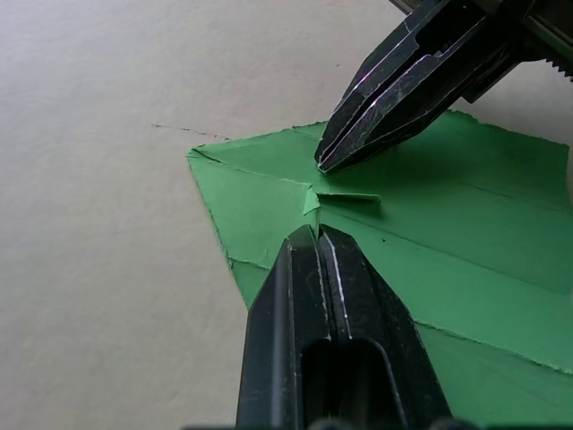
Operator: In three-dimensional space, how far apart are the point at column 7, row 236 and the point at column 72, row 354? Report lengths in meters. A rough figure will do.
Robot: 0.05
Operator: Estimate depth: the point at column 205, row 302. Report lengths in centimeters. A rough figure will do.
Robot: 10
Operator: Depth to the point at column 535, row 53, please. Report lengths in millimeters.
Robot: 112
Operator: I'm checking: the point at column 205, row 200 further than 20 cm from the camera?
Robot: nope
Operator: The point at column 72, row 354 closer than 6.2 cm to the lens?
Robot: nope
